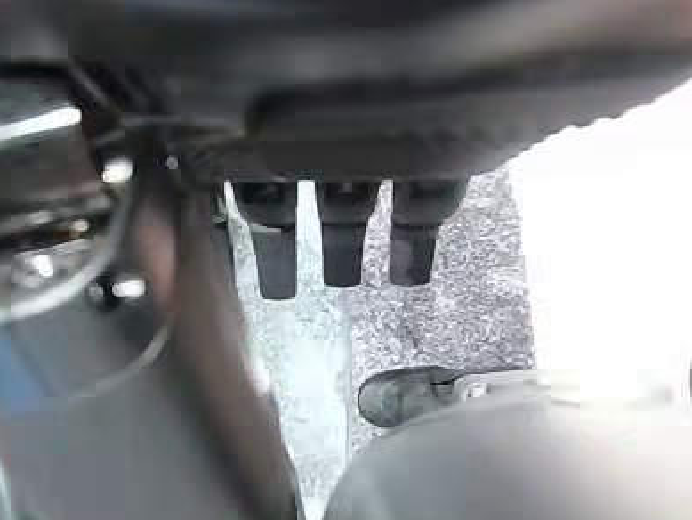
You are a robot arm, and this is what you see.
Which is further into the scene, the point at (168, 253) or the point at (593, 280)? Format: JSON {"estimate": "point at (593, 280)"}
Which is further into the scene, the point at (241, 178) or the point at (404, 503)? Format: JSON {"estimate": "point at (404, 503)"}
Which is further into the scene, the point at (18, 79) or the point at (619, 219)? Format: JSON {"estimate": "point at (619, 219)"}
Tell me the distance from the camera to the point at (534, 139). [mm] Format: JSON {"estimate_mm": 68}
